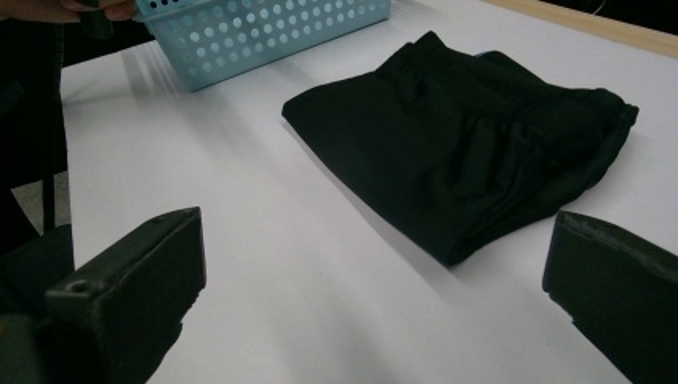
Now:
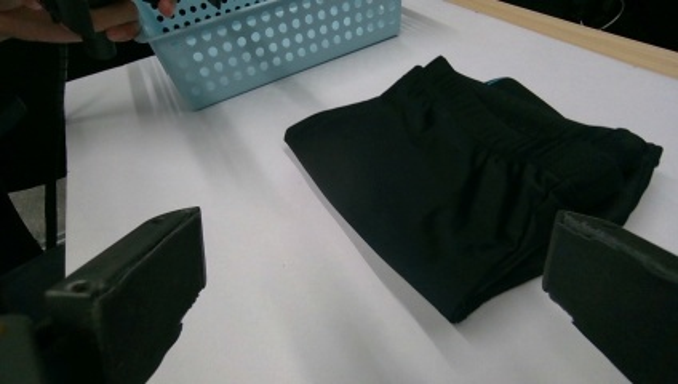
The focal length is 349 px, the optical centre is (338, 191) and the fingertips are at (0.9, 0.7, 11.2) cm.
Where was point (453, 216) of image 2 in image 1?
[446, 174]
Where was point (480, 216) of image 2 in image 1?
[471, 172]
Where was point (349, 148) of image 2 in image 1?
[345, 118]
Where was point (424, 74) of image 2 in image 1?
[415, 49]
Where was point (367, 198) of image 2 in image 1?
[364, 162]
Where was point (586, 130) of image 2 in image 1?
[567, 93]
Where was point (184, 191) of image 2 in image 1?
[184, 165]
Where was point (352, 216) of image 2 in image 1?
[350, 180]
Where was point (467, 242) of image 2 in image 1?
[459, 194]
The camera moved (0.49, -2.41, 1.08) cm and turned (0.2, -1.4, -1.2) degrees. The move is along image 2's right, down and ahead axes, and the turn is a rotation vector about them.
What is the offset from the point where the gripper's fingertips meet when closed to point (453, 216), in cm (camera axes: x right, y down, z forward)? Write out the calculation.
In image 1: (446, 174)
Lens distortion: small
Corrected for the turn = (446, 174) rotated by (-0.2, 1.4, 1.2) degrees = (456, 177)
Disparity in y = 177 − 216 = -39 px
Pixels from centre = 177 − 191 = -14 px
Depth = (focal length × move down − pixels from centre × move ahead) ÷ disparity = (349 × (-2.41) − (-14) × 1.08) ÷ (-39) = (-841.09 − (-15.12)) ÷ (-39) = -825.97 ÷ (-39) = 21.2 cm
Right of the camera = (x − centre x) × depth ÷ focal length = (453 − 338) × 21.2 ÷ 349 = 7.0 cm
Down from the camera = (y − centre y) × depth ÷ focal length = (216 − 191) × 21.2 ÷ 349 = 1.5 cm
From the fingertips = (right, down, depth) − fingertips = (7.0, 1.5, 21.2) − (0.9, 0.7, 11.2) = (6.1, 0.8, 10.0) cm
Between the fingers? no
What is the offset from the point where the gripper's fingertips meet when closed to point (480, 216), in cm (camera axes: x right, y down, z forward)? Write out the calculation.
In image 1: (471, 172)
Lens distortion: small
Corrected for the turn = (471, 172) rotated by (-0.2, 1.4, 1.2) degrees = (481, 176)
Disparity in y = 176 − 216 = -40 px
Pixels from centre = 176 − 191 = -15 px
Depth = (focal length × move down − pixels from centre × move ahead) ÷ disparity = (349 × (-2.41) − (-15) × 1.08) ÷ (-40) = (-841.09 − (-16.2)) ÷ (-40) = -824.89 ÷ (-40) = 20.6 cm
Right of the camera = (x − centre x) × depth ÷ focal length = (480 − 338) × 20.6 ÷ 349 = 8.4 cm
Down from the camera = (y − centre y) × depth ÷ focal length = (216 − 191) × 20.6 ÷ 349 = 1.5 cm
From the fingertips = (right, down, depth) − fingertips = (8.4, 1.5, 20.6) − (0.9, 0.7, 11.2) = (7.5, 0.8, 9.4) cm
Between the fingers? no
